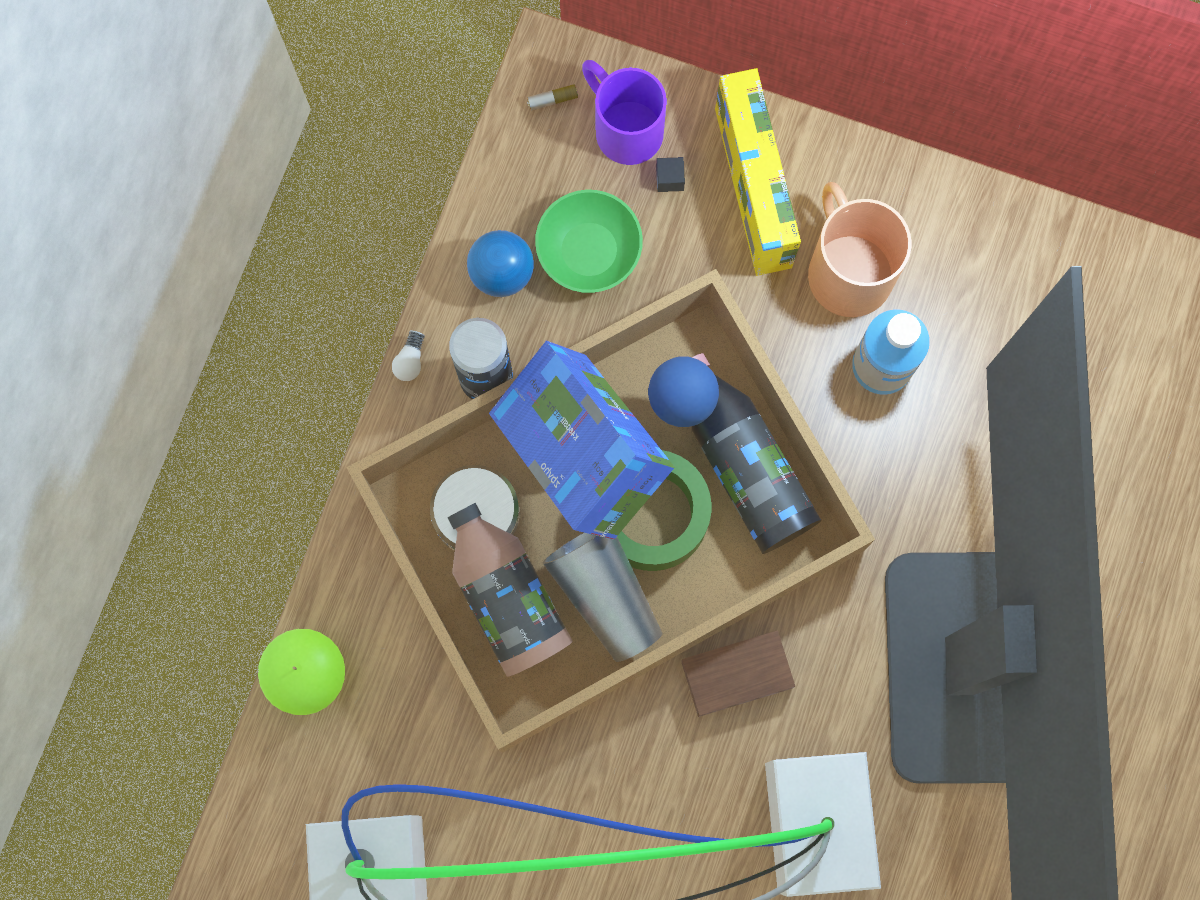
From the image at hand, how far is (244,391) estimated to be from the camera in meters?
2.519

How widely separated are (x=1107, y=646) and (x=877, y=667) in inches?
8.77

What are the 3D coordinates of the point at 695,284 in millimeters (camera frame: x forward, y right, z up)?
(1834, 91, 159)

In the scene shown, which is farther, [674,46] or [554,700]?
[674,46]

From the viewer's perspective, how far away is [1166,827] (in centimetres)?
180.8

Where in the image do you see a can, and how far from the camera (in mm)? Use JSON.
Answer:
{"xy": [470, 491], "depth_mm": 1833}

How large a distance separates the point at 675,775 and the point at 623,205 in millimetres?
558

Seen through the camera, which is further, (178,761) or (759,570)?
(178,761)

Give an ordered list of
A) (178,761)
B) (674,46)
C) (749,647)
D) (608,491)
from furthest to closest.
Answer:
1. (178,761)
2. (674,46)
3. (749,647)
4. (608,491)

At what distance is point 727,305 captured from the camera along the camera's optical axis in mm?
1830

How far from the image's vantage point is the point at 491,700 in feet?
6.000

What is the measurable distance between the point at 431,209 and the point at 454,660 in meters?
0.959

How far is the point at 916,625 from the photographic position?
183.5cm

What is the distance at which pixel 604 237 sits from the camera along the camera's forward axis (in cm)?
191.7

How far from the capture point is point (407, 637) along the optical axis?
1.844 metres

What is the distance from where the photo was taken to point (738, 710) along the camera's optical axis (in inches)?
72.04

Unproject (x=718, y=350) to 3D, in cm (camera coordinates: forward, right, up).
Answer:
(189.5, 11.7, 9.9)

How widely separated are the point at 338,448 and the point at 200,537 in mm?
211

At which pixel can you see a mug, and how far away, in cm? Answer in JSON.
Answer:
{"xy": [627, 112], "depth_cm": 194.2}
